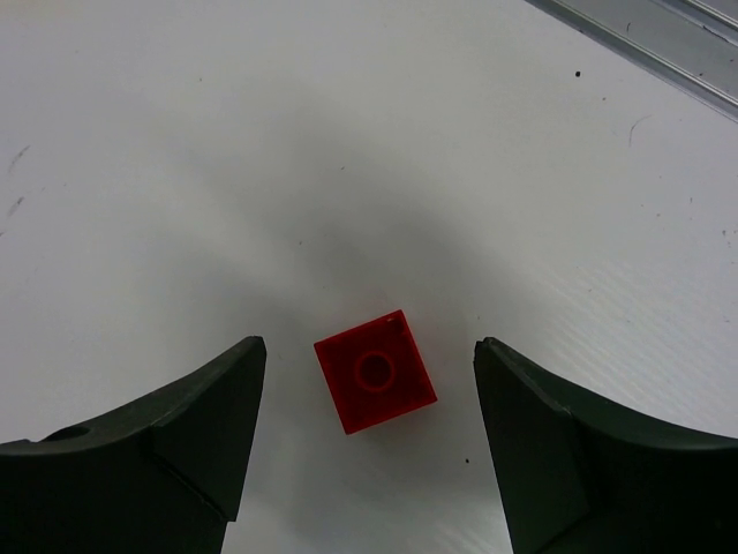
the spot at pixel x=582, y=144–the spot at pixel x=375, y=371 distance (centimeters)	11.6
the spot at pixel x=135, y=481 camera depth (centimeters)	6.9
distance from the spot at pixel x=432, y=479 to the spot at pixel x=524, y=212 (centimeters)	10.4
